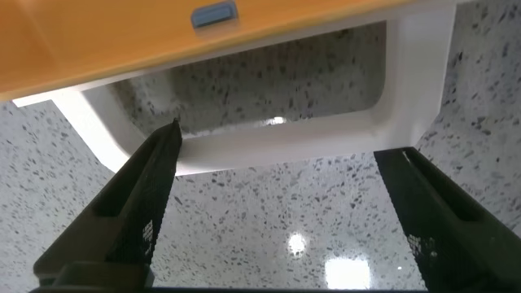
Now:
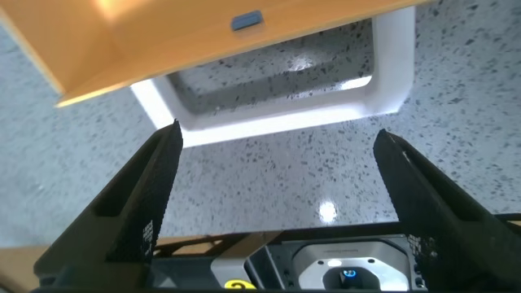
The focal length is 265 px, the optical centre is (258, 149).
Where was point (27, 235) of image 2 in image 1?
out of view
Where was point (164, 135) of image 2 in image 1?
on the gripper
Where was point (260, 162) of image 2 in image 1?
[244, 265]
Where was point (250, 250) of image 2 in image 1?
out of view
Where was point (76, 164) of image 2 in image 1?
[36, 250]
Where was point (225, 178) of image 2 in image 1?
[205, 276]
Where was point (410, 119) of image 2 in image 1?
[397, 244]
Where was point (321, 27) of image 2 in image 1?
moved
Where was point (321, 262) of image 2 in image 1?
out of view
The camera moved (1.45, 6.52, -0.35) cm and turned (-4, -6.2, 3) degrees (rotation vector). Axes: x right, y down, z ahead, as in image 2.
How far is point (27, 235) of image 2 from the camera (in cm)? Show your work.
In image 1: out of view, so can't triangulate
Depth by eye: about 36.2 cm
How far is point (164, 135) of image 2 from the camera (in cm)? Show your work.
In image 1: it moves with the camera, so can't triangulate
Depth by eye: about 10.7 cm
